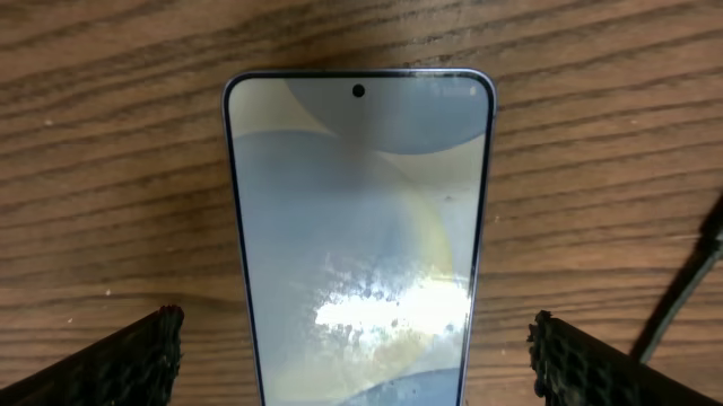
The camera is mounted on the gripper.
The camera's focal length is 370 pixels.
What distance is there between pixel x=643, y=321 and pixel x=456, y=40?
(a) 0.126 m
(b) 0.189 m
(a)
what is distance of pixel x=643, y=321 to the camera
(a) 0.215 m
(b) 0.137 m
(b)
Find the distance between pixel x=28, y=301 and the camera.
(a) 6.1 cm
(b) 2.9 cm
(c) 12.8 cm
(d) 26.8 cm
(c)
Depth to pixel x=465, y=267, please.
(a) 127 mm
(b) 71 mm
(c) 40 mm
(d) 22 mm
(a)
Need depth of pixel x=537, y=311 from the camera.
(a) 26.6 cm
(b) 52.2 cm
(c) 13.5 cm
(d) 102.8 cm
(c)
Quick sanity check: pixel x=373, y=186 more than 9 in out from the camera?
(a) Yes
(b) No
(b)
